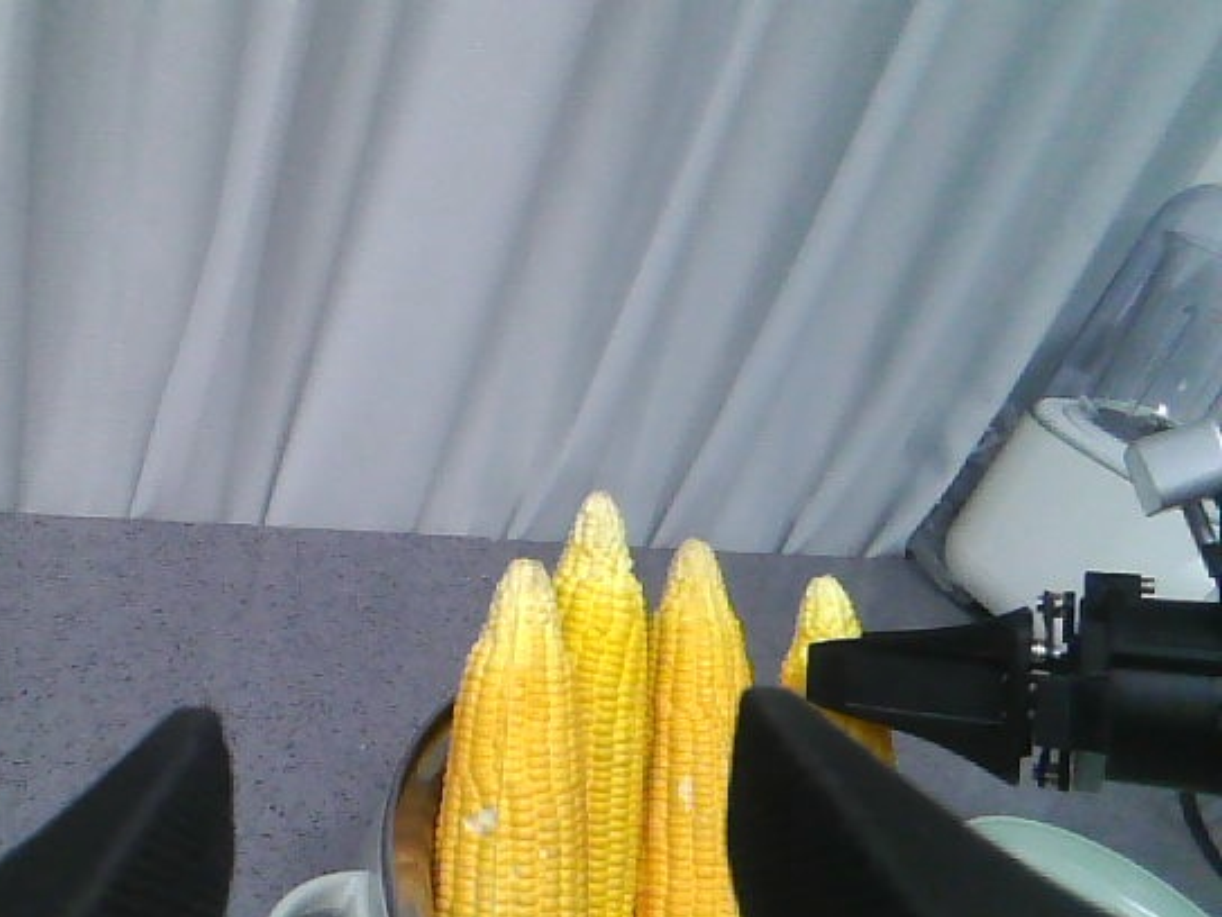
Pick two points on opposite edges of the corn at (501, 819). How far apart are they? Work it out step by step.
True size ≈ 4.5 cm
Endpoints: (439, 819), (582, 819)
Size in pixels = 582 - 439 = 143 px
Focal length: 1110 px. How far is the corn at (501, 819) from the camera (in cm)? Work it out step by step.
Distance = focal length * true size / size in pixels = 1110 * 4.5 / 143 = 34.9 cm
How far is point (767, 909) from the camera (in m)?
0.11
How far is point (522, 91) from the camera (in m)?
0.61
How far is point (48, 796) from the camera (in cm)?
48.7
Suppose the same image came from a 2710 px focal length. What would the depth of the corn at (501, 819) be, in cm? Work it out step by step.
Distance = focal length * true size / size in pixels = 2710 * 4.5 / 143 = 85.3 cm
